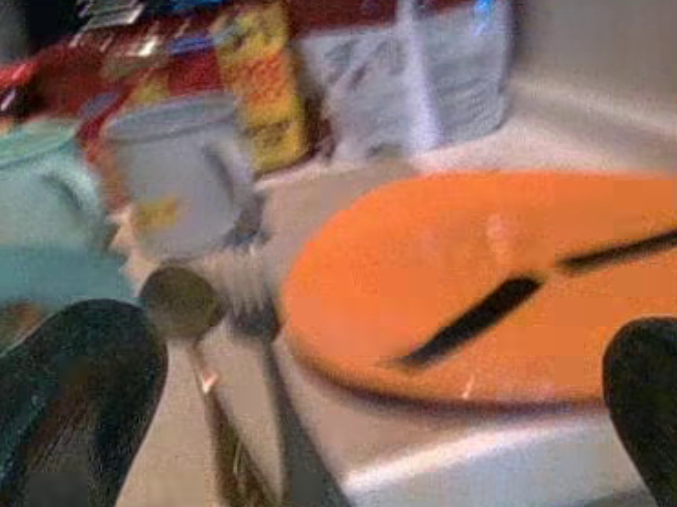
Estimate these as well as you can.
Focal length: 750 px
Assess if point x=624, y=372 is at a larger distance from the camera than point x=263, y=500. no
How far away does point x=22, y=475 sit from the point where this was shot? Depth: 6.3 cm.
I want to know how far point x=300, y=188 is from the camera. It's 50.7 cm away.
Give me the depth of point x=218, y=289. It's about 36.0 cm away.
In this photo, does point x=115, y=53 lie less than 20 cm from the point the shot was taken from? no
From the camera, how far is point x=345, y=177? Depth: 51.4 cm.
